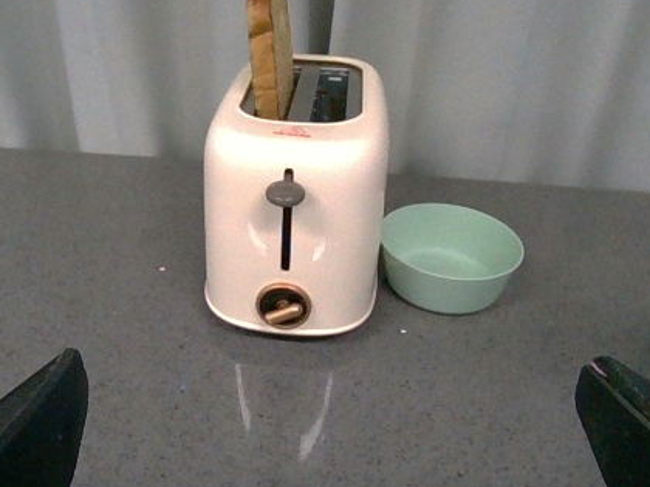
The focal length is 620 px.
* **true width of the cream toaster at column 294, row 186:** 0.121 m
